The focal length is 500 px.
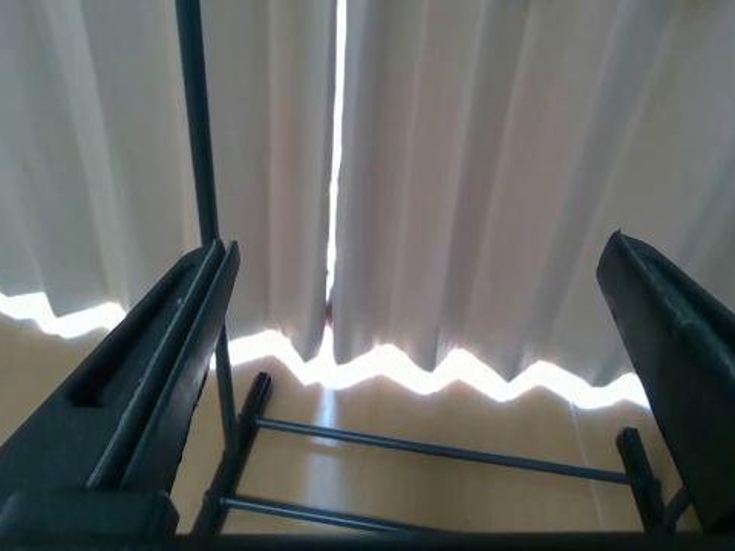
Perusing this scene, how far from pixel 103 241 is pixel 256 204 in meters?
0.38

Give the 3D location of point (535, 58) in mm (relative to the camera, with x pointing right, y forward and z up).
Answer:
(261, 769, 338)

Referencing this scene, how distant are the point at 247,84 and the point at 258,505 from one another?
0.70 metres

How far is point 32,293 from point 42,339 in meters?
0.15

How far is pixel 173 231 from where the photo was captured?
41.33 inches

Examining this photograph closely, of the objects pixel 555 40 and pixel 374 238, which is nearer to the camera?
pixel 555 40

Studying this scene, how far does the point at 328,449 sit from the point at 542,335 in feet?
1.62

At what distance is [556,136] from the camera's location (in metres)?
0.81

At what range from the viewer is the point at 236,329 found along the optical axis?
3.633 feet

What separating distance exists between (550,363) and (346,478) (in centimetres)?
51.0

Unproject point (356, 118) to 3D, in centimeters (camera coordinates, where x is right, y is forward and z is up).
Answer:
(-2.0, 84.8, 26.7)

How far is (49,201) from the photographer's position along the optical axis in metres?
1.05

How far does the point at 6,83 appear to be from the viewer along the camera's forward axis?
91.8 cm

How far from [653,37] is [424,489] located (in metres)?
0.79

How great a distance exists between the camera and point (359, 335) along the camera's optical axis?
1.09 metres

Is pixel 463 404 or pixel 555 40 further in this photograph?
pixel 463 404

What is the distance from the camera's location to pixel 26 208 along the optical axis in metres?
1.07

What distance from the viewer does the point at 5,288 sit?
1137mm

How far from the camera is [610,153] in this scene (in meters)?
0.81

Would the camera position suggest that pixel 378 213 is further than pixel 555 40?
Yes

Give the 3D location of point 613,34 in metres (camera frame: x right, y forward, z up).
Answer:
(0.357, 0.713, 0.351)
